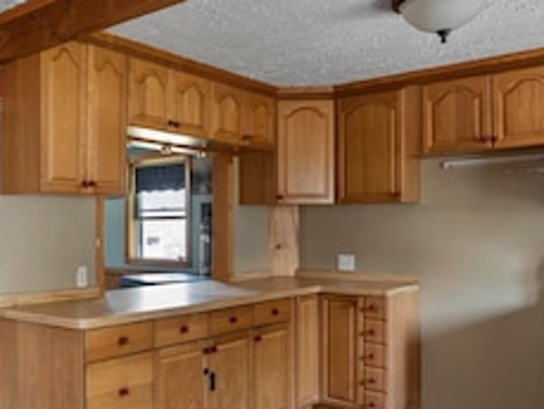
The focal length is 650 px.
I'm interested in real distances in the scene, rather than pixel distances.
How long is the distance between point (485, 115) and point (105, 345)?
8.78 ft

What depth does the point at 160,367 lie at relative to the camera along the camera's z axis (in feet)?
9.95

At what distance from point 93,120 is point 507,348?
118 inches

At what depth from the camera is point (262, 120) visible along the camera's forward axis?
14.8ft

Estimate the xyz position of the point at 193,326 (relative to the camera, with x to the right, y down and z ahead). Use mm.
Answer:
(-407, 615, 3254)

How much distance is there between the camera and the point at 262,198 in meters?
4.68

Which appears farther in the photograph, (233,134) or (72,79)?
(233,134)

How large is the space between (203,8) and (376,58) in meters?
1.39

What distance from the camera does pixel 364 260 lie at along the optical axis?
502cm

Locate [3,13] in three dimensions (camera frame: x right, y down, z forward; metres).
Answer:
(-1.19, -0.86, 2.72)

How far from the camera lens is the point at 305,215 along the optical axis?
527 cm

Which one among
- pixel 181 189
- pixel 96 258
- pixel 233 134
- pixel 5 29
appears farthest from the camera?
pixel 181 189

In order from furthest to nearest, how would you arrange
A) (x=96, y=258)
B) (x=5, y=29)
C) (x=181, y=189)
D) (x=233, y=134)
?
(x=181, y=189) → (x=233, y=134) → (x=96, y=258) → (x=5, y=29)

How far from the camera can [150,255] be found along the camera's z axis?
20.5ft

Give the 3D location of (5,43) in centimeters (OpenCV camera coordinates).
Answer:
(-120, -74, 277)

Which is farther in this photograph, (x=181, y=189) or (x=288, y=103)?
(x=181, y=189)

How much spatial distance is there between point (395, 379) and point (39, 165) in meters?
2.70

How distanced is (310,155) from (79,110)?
6.70 ft

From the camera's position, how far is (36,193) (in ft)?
9.55

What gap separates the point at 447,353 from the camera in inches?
187

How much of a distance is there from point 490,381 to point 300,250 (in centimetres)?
151

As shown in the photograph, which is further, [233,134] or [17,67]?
[233,134]

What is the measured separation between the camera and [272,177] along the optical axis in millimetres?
4646
